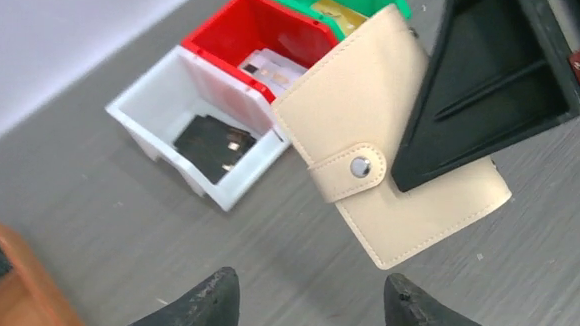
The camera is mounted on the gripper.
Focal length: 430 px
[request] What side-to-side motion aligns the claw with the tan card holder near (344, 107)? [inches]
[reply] Right by 0.6 inches
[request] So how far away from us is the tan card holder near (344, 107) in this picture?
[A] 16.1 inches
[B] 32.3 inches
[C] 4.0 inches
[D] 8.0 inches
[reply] D
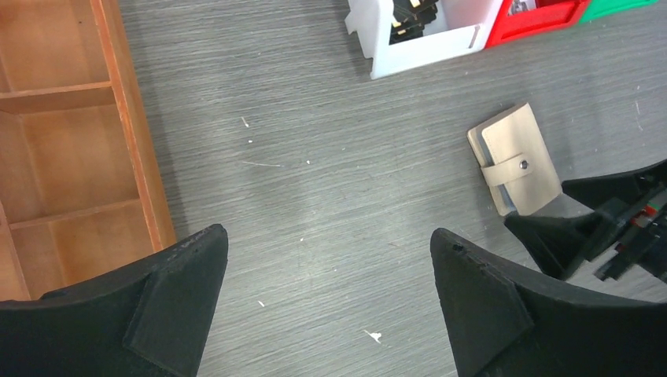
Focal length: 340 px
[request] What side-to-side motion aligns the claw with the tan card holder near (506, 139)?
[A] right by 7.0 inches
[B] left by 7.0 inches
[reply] A
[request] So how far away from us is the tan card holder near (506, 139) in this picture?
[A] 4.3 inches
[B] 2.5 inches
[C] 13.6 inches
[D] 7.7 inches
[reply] C
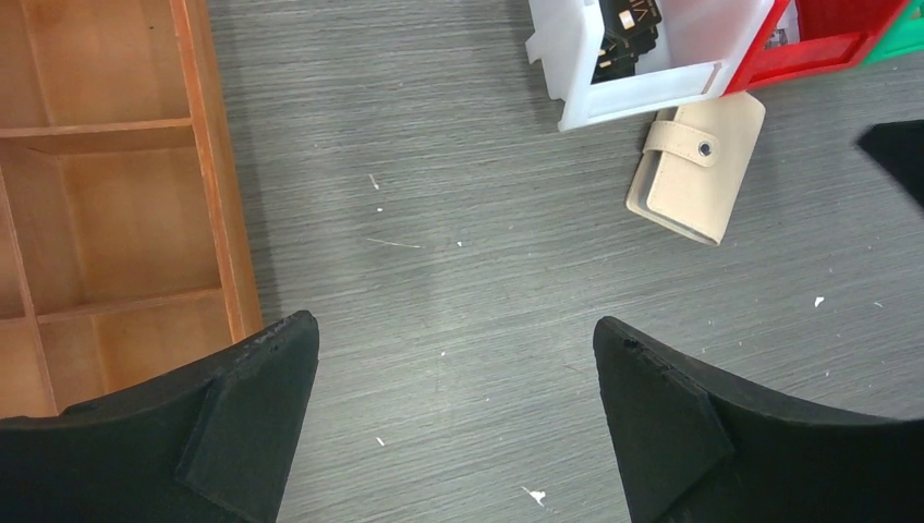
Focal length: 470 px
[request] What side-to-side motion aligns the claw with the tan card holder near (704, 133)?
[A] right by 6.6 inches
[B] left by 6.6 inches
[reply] A
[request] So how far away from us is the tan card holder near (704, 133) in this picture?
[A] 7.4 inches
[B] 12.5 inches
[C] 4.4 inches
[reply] B
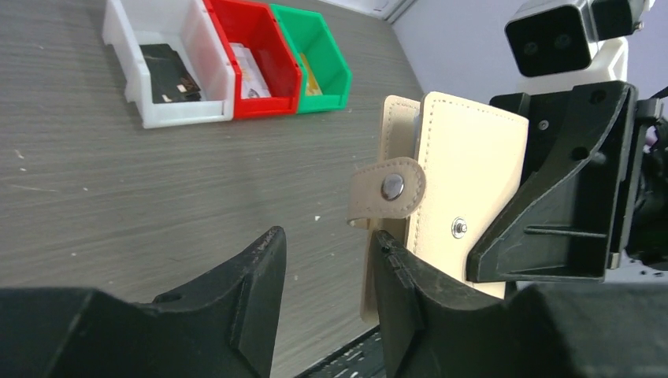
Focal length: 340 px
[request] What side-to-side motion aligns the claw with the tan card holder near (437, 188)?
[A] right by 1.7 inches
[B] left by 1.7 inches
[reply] A
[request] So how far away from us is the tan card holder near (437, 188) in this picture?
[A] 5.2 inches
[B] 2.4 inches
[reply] A
